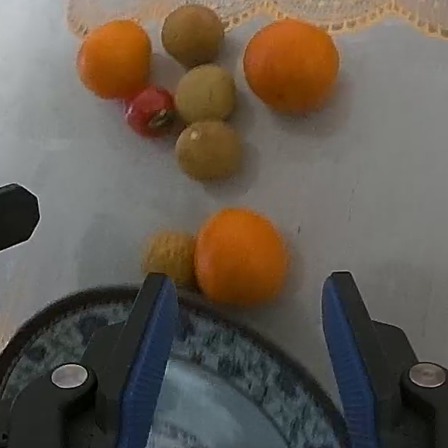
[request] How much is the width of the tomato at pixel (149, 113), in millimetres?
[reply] 21 millimetres.
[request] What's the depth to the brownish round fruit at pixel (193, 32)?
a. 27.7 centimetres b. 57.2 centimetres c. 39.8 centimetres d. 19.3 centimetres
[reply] d. 19.3 centimetres
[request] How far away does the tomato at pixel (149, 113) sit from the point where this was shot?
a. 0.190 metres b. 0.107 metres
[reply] a. 0.190 metres
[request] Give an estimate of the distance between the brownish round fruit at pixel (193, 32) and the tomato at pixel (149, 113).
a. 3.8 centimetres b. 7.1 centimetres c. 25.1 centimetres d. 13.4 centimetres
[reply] a. 3.8 centimetres
